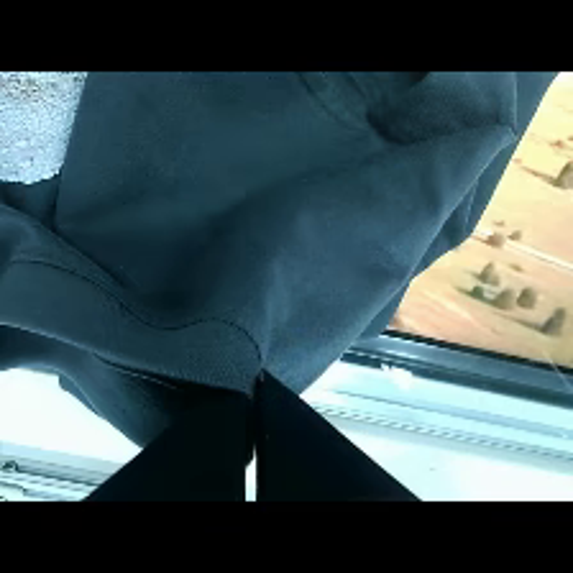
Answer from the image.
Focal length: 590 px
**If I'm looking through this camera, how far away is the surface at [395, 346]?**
36.1 cm

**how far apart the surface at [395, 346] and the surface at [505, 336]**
6.5 cm

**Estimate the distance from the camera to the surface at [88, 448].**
40.9 cm

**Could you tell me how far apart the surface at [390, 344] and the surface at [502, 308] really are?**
6.8 cm

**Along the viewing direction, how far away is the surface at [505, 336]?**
35.4 cm

